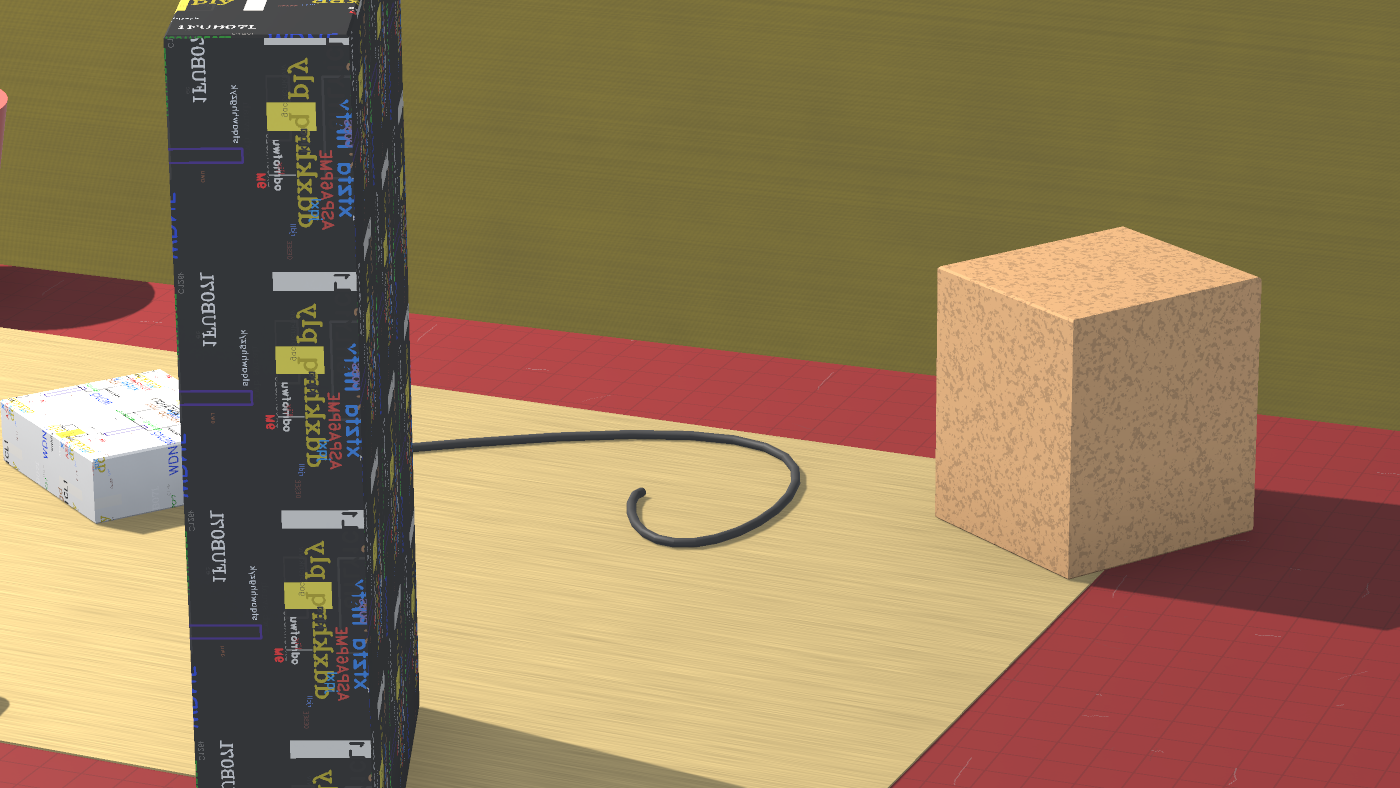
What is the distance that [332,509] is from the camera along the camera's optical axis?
138.3cm

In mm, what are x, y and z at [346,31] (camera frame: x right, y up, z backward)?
(-100, 102, -1340)

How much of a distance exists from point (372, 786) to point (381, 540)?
0.08 metres

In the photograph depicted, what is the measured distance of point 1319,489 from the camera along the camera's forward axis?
181.7 cm

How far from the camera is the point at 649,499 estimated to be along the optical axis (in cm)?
180.9

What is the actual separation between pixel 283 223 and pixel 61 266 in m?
1.02

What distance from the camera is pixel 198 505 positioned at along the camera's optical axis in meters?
1.38

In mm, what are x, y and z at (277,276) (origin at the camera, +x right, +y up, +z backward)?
(-121, 34, -1360)

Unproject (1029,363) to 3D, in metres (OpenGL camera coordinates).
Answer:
(0.120, 0.011, -1.719)

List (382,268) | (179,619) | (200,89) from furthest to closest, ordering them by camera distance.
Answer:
(179,619), (382,268), (200,89)

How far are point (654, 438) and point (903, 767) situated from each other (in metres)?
0.34

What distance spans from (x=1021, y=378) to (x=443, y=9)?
1.918 feet

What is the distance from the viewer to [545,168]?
2.24 m

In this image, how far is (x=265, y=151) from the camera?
4.421ft

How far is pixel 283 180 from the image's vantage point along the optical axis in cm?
135.0

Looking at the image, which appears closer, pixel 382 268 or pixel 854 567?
pixel 382 268

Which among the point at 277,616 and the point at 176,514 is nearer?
the point at 277,616

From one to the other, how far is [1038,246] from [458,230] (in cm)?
54.3

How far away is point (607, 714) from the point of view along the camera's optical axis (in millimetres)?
1610

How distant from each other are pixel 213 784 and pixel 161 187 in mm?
939

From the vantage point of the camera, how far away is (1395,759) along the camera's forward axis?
61.87 inches

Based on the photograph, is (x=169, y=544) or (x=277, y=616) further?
(x=169, y=544)

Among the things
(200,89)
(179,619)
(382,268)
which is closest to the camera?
(200,89)
